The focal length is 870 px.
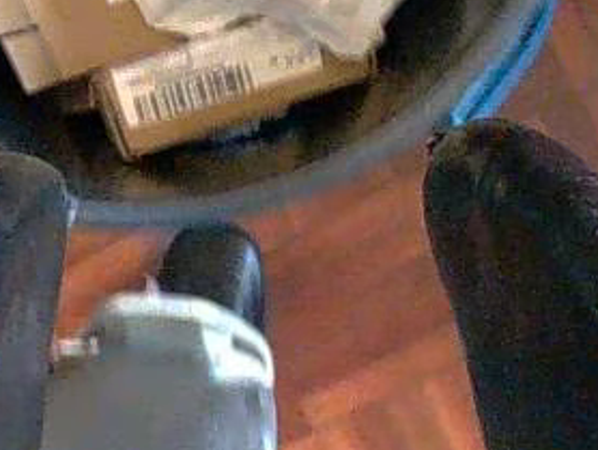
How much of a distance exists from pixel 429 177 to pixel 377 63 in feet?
0.818

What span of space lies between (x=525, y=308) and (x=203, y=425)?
0.112 meters

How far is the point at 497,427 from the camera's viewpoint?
3.35 inches

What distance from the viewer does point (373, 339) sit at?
577mm

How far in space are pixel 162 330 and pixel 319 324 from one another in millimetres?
381

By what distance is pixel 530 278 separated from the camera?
0.077 metres

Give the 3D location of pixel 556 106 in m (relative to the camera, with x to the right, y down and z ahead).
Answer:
(0.164, -0.075, 0.573)

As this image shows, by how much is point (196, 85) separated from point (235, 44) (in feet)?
0.070

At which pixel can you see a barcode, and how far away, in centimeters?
(211, 80), 33.5 centimeters

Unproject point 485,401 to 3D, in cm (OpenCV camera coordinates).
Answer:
(1.9, 1.8, 8.9)

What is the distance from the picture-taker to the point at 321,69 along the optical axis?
13.42 inches

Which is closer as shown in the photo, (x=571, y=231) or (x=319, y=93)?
(x=571, y=231)

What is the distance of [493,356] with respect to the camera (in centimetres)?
8.6

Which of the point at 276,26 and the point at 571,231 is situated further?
the point at 276,26

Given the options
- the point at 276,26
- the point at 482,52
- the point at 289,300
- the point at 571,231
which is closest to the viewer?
the point at 571,231

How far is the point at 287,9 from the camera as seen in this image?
1.072 ft

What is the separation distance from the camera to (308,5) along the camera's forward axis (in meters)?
0.326

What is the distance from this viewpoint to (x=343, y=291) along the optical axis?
57.4 centimetres
